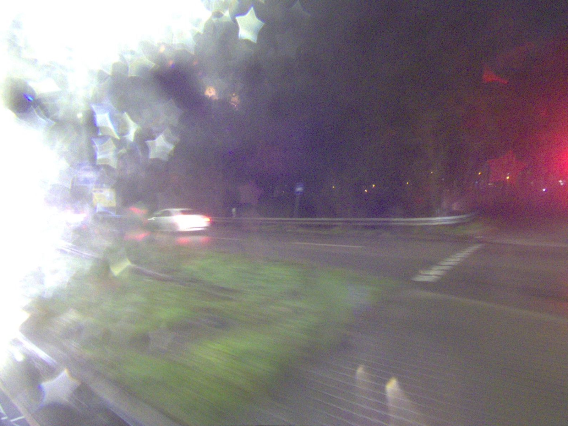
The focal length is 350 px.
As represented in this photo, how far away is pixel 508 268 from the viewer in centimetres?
720

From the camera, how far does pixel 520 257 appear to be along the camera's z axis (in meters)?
8.76

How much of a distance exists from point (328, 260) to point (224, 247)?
4.61 meters

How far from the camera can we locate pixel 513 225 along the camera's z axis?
56.8 ft

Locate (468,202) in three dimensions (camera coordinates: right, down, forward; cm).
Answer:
(1323, -72, 2603)

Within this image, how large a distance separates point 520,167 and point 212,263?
146 feet

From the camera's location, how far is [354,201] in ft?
59.2

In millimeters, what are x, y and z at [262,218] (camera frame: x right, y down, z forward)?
(-1476, 365, 23520)

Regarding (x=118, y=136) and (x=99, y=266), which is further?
(x=118, y=136)

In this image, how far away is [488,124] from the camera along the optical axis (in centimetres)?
1518

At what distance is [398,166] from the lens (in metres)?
21.6

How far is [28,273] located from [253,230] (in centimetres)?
1356

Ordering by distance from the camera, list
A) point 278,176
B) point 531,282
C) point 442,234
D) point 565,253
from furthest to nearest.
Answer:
point 278,176 > point 442,234 > point 565,253 > point 531,282

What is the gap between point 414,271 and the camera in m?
7.04

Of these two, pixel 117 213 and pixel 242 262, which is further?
pixel 117 213

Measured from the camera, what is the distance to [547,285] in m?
5.70

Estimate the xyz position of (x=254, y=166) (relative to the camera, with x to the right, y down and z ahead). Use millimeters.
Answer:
(-5029, -7419, 58232)

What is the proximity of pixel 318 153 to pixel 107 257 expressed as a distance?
3503 cm

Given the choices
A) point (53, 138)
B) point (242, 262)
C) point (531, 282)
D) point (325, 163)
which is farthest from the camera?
point (325, 163)

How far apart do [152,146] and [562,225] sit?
44556 millimetres

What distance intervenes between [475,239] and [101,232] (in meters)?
12.9

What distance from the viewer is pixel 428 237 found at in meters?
14.4
